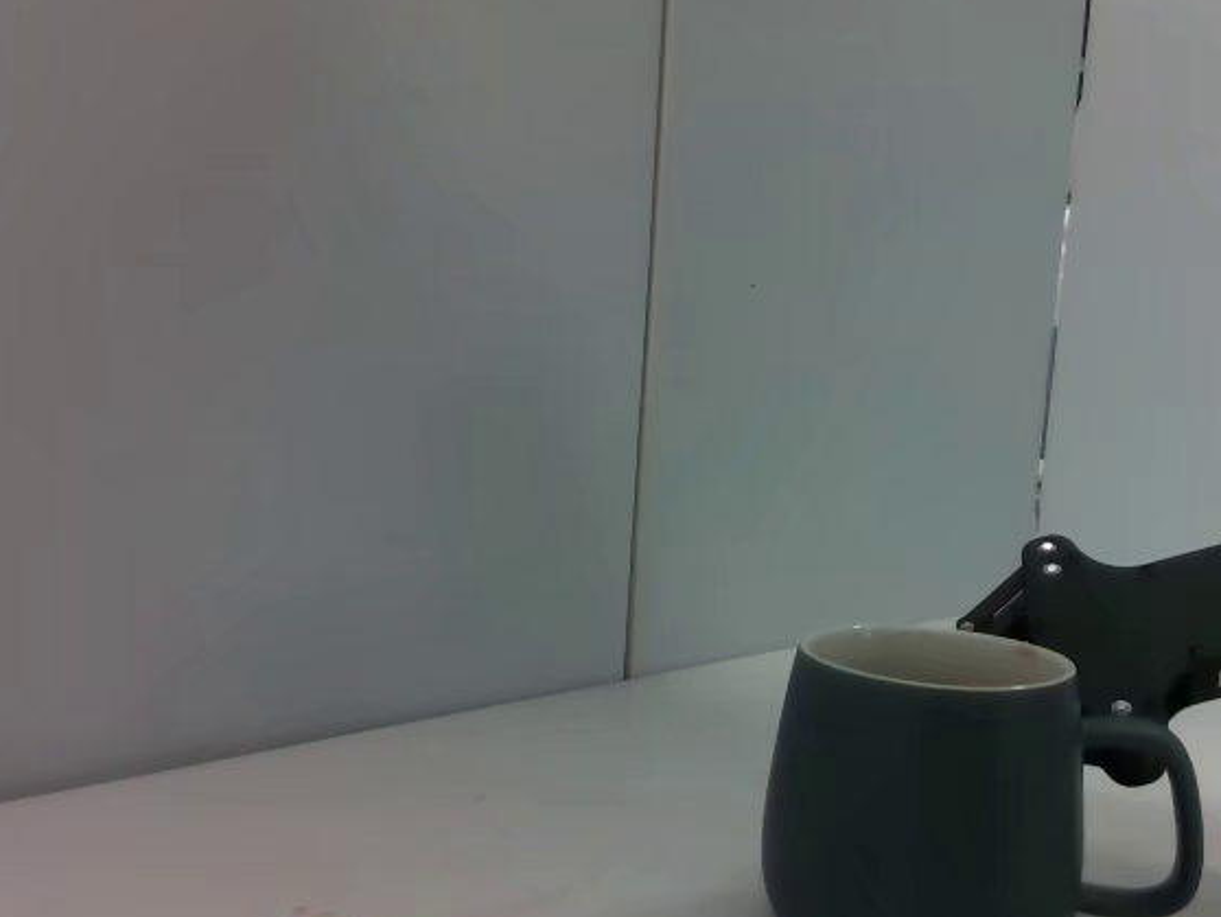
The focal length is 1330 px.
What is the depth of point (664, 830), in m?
0.479
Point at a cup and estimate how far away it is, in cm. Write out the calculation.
Position in the image: (922, 808)
Opposite edges: (768, 786), (1202, 848)
Span in pixels = sqrt((1202 - 768)^2 + (848 - 786)^2) = 438 px
True span ≈ 11.8 cm
Distance = focal length * true span / span in pixels = 1330 * 11.8 / 438 = 35.8 cm
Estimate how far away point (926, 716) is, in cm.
33.3
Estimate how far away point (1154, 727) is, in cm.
36.9
